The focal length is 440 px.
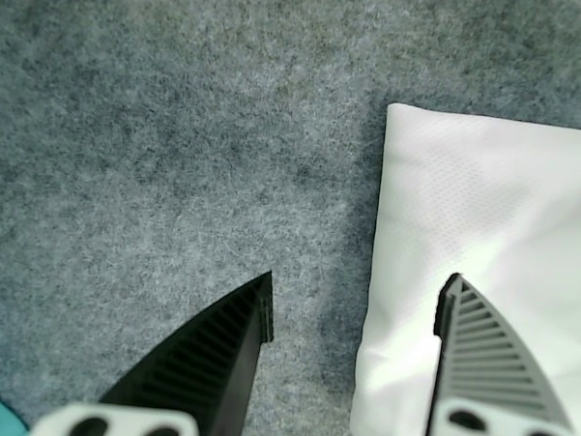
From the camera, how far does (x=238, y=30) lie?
0.480 feet

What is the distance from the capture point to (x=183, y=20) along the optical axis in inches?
5.71

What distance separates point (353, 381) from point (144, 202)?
108 mm

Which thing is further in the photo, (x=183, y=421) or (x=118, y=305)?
(x=118, y=305)

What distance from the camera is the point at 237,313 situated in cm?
11.1

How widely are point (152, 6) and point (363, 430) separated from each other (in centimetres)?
17.1

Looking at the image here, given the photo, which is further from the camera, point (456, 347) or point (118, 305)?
point (118, 305)

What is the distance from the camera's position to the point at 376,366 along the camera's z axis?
0.17 meters

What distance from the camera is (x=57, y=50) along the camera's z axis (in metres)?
0.15

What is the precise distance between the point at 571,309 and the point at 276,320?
0.11m

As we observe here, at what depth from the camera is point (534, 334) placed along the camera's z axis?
0.16 meters

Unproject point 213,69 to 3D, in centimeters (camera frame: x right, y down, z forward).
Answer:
(-2.6, -5.1, 14.9)

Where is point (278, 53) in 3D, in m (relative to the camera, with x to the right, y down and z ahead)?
(-0.004, -0.055, 0.148)

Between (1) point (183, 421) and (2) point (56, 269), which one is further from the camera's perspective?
(2) point (56, 269)

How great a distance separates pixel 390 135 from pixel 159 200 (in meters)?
0.09

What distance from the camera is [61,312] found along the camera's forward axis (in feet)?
0.56

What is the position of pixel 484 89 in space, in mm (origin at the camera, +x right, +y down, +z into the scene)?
(66, -44, 150)

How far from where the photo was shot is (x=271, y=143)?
0.511ft

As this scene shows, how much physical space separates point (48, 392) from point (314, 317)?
0.368 feet

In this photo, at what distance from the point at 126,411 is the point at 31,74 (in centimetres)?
12.4

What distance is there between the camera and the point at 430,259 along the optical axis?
6.11 inches
